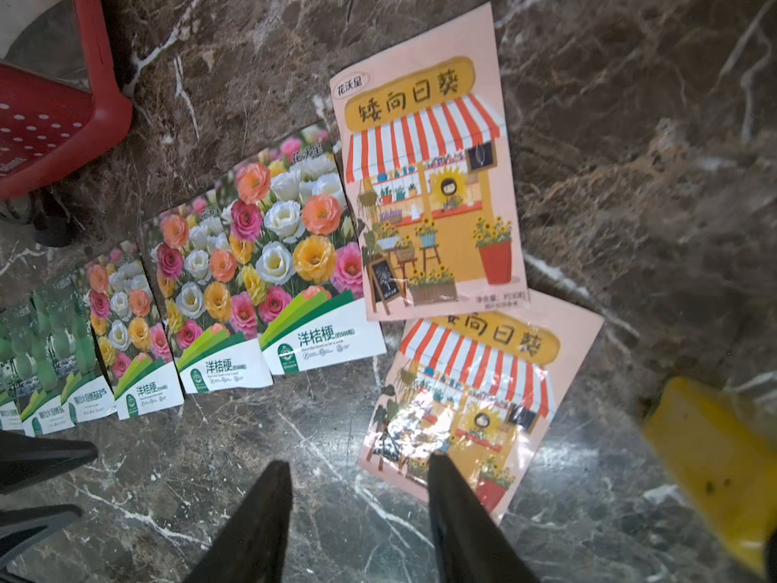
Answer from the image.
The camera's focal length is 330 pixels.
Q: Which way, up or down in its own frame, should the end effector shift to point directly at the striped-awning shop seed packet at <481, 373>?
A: Down.
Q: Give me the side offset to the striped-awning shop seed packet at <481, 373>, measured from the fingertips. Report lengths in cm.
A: Right by 8 cm.
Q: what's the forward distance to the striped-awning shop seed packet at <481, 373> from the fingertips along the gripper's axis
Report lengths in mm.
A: Roughly 117 mm.
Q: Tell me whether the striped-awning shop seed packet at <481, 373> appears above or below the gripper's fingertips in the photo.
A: Above.
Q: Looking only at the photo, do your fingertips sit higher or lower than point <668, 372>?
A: Lower.
